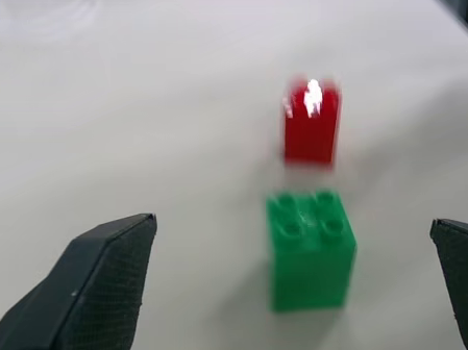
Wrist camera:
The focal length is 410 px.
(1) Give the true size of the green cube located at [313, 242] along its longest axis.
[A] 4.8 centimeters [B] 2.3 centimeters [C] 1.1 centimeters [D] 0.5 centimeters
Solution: A
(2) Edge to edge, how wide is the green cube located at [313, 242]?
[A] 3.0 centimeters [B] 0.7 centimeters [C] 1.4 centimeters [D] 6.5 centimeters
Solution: A
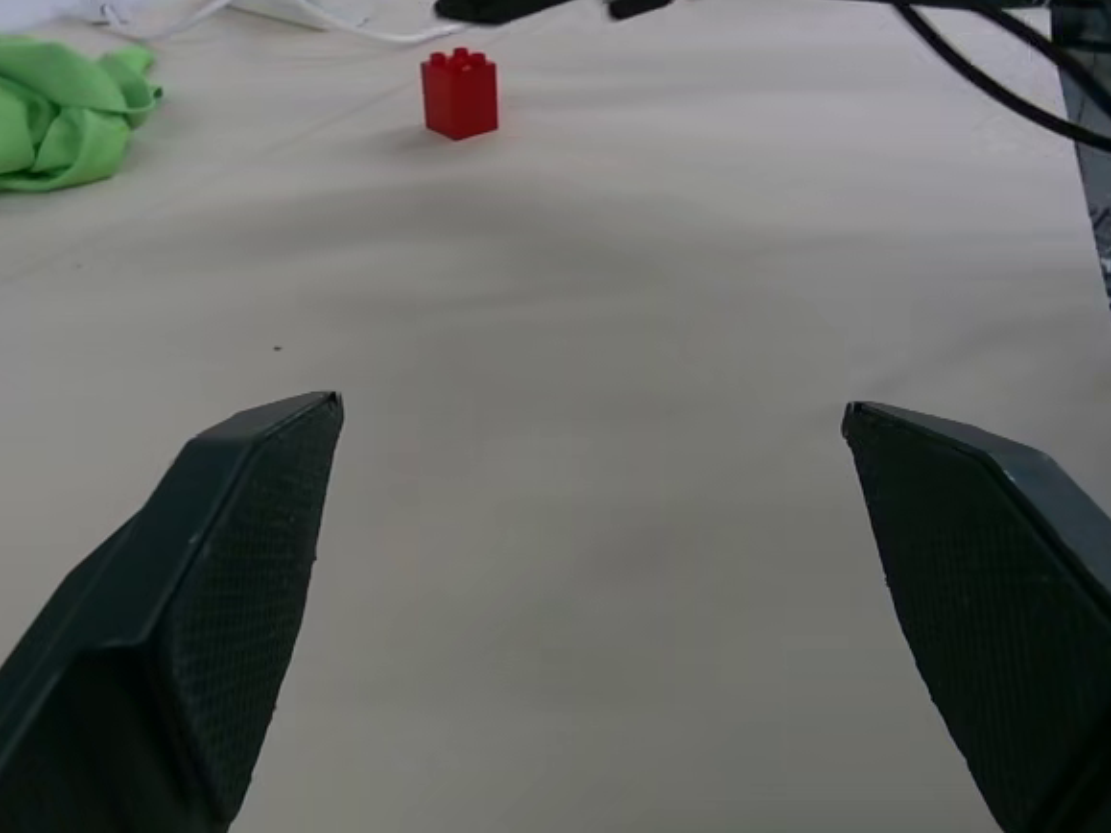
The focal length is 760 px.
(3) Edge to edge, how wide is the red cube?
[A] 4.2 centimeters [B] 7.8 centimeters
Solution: A
